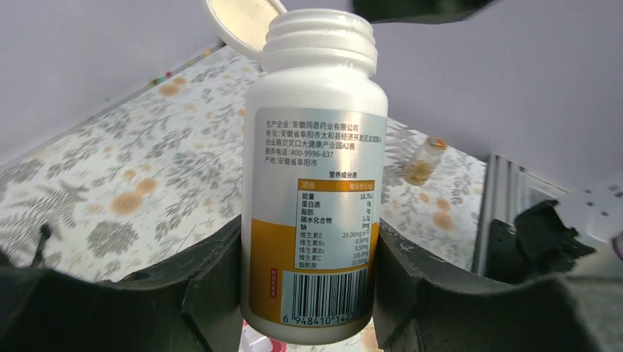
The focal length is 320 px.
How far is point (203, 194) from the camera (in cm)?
51.2
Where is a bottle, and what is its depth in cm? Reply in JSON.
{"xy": [317, 103], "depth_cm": 9.0}
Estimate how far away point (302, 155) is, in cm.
9.1
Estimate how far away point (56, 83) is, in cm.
50.1
